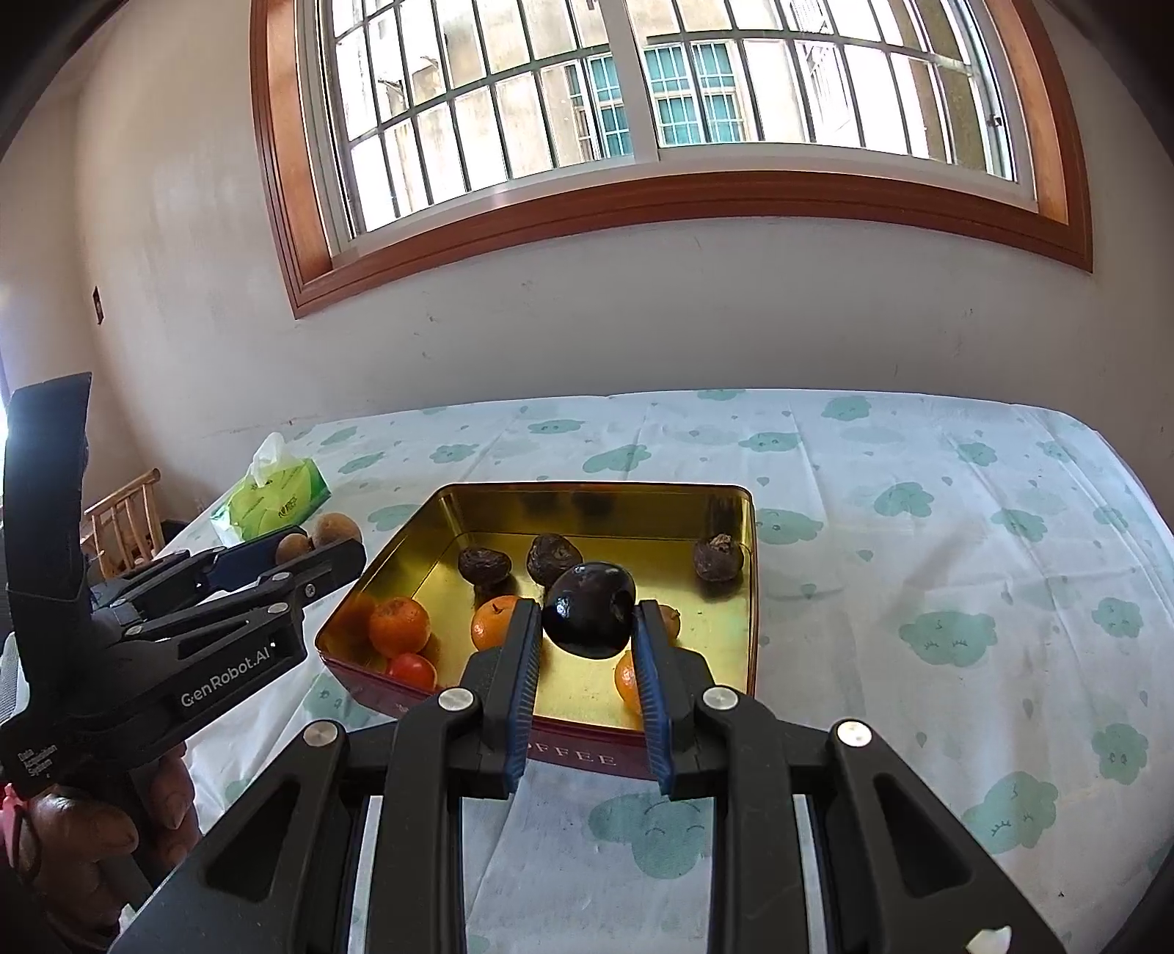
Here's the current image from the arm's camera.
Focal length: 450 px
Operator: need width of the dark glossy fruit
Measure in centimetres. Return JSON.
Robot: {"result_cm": 2.5}
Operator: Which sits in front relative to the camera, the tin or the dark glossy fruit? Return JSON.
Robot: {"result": "dark glossy fruit"}
